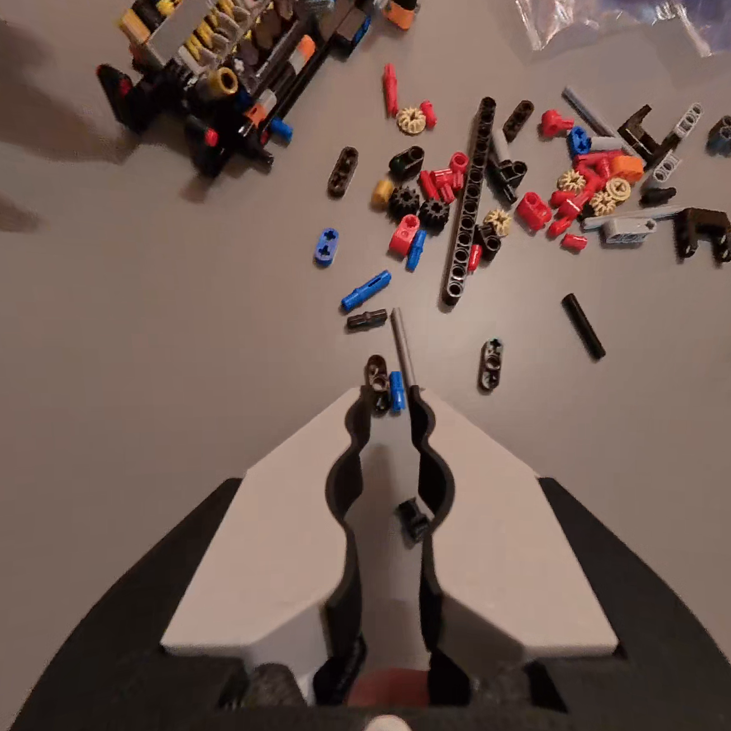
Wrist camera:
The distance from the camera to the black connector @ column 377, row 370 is 18 centimeters.
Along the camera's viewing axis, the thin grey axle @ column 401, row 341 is 18 centimeters out.
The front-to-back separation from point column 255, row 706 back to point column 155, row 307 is 14 centimeters.
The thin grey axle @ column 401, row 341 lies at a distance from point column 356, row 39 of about 15 centimeters.
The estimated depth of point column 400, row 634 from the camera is 15 centimeters.
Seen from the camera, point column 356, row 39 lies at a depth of 23 centimeters.
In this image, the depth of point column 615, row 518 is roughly 17 centimeters.
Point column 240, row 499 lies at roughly 9 centimeters from the camera.
